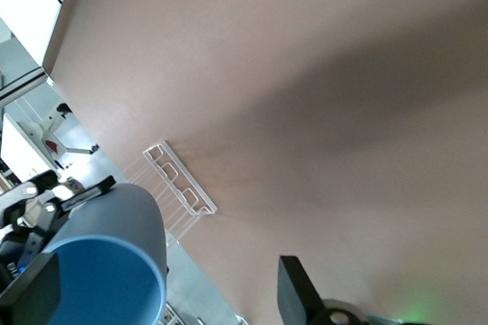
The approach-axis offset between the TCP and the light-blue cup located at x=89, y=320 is 3 inches.
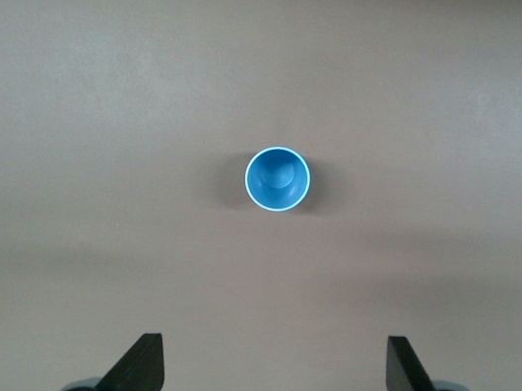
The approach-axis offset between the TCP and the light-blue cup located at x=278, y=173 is 16 inches.
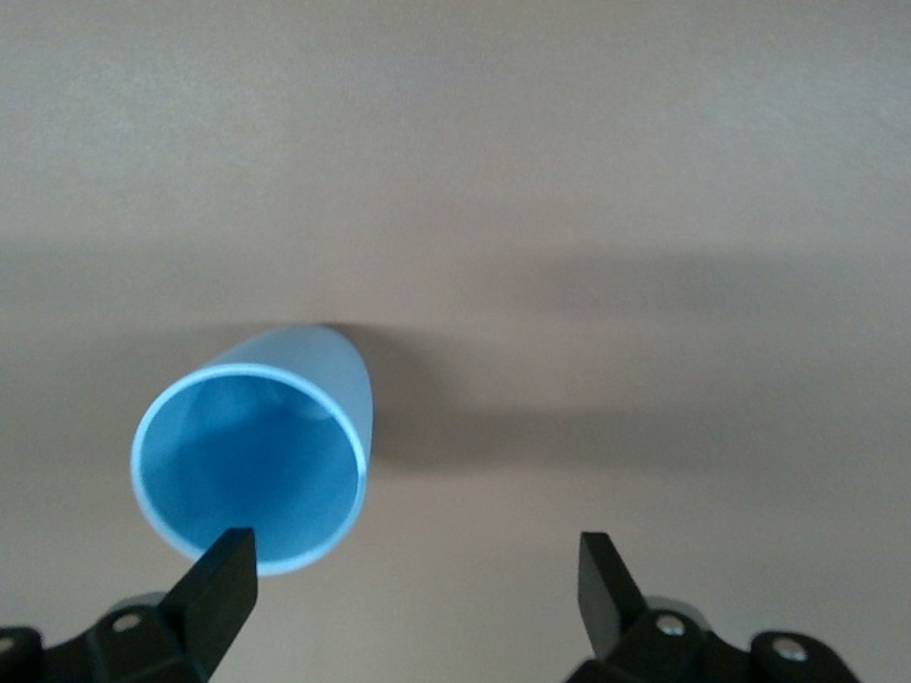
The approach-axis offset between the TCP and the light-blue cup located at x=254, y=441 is 4 inches.
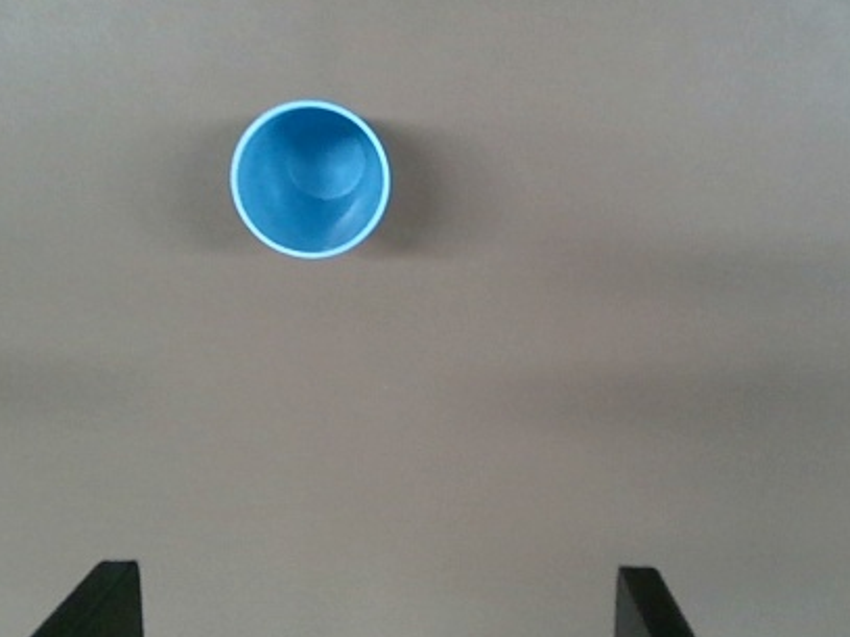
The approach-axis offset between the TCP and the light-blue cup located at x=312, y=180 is 14 inches.
